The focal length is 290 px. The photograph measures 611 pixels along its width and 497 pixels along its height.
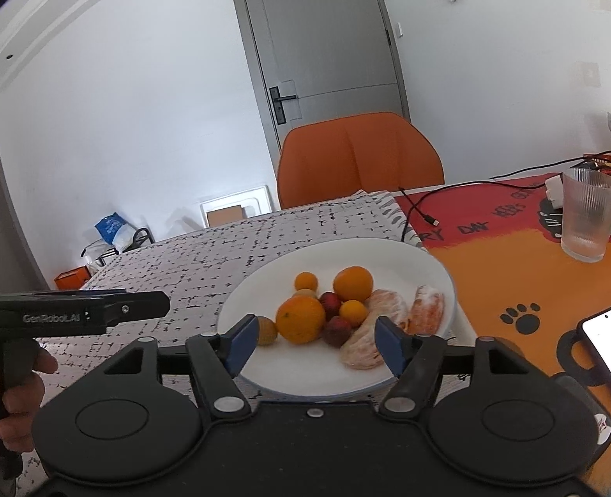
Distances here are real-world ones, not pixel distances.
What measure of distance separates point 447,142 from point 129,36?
2.085 metres

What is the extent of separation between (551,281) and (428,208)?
26.3cm

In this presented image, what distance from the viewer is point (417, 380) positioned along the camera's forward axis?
2.54 inches

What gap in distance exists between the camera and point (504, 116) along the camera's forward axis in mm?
701

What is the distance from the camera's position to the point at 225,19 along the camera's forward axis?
130.9 cm

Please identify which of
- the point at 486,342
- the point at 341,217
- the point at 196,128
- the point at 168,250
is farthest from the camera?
the point at 196,128

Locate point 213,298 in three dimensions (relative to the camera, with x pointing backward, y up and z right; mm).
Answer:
(-353, -63, -117)

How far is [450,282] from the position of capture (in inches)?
8.43

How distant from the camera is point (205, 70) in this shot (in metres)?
1.459

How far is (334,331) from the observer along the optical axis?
224 millimetres

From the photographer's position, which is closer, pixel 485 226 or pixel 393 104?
pixel 485 226

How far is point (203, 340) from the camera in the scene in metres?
0.090

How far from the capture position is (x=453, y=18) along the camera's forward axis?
720mm

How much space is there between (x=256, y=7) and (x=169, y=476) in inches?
77.20

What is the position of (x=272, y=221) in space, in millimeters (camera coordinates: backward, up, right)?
(-554, 52, -62)

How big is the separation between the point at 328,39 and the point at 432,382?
1837 mm

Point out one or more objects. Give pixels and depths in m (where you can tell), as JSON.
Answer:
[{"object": "ribbed glass", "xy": [587, 213]}, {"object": "white plate", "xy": [404, 254], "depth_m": 0.278}]

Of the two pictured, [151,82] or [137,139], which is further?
[137,139]
